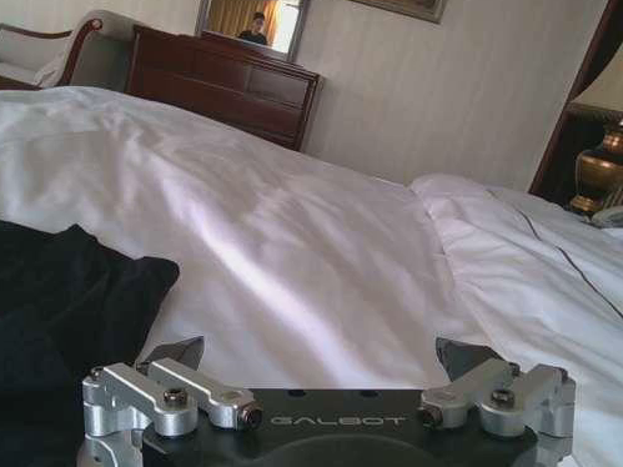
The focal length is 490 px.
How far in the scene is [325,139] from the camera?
3409 millimetres

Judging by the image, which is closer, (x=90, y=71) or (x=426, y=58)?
(x=90, y=71)

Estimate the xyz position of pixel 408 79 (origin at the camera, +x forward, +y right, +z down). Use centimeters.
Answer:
(326.3, 64.6, -102.5)

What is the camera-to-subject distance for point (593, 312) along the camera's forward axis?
1.816 ft

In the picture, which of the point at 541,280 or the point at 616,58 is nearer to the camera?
the point at 541,280

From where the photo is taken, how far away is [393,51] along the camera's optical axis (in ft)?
10.586

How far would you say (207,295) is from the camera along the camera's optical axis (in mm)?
472

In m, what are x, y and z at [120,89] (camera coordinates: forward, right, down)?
(3.222, -1.276, -0.964)

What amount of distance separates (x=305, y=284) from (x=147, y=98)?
280.4 centimetres

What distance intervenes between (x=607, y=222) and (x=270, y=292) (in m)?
1.735

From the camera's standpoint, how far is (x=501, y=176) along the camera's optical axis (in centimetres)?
335.5

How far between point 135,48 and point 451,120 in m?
2.070

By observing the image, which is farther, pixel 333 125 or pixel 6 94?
pixel 333 125

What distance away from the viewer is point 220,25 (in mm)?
3236

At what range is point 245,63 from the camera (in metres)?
2.885

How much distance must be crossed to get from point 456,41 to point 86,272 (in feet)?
10.604

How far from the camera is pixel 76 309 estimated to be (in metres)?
0.372

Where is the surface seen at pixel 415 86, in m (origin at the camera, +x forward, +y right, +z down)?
(3.270, 0.688, -0.977)

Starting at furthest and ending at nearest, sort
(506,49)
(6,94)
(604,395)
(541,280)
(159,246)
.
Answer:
1. (506,49)
2. (6,94)
3. (541,280)
4. (159,246)
5. (604,395)

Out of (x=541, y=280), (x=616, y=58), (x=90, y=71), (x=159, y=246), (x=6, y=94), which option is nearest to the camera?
(x=159, y=246)

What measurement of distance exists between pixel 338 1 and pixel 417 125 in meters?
0.958

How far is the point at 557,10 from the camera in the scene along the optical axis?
3071mm

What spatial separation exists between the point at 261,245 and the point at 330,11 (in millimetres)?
3009
